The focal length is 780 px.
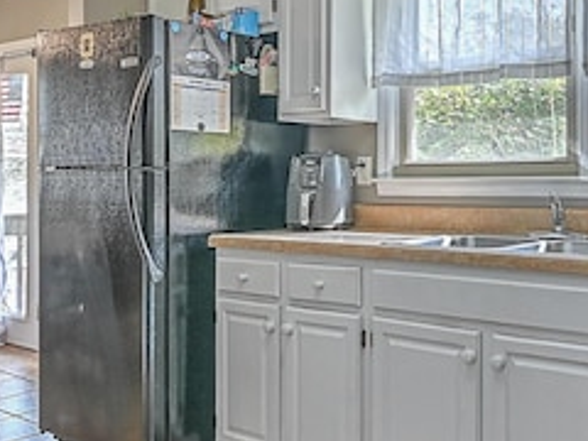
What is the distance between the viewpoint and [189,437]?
317 centimetres

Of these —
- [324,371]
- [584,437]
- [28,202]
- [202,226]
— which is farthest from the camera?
[28,202]

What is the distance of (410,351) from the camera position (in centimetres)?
238

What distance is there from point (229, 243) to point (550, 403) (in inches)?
54.5

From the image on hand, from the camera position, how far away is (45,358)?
357cm

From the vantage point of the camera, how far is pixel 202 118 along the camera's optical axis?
3127mm

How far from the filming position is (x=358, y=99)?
3201mm

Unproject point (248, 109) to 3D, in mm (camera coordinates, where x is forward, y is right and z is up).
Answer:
(3299, -166, 460)

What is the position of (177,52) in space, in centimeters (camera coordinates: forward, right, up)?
(303, -41, 63)

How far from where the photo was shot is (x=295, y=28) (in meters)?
3.29

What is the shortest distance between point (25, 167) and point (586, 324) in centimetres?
451

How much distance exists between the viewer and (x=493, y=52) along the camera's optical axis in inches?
108

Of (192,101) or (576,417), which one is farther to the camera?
(192,101)

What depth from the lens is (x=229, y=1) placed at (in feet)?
12.2

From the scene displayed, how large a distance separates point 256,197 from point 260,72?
52cm

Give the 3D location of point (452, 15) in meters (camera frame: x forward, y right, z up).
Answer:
(2.89, 0.60, 0.78)

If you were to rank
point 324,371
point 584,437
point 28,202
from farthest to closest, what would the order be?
point 28,202 → point 324,371 → point 584,437

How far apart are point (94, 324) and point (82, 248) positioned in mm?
298

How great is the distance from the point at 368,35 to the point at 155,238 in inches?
45.6

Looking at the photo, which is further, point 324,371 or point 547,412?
point 324,371

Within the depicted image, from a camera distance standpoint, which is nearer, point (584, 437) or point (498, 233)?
point (584, 437)

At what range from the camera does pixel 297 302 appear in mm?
2746

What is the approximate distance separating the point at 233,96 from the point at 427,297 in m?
1.33
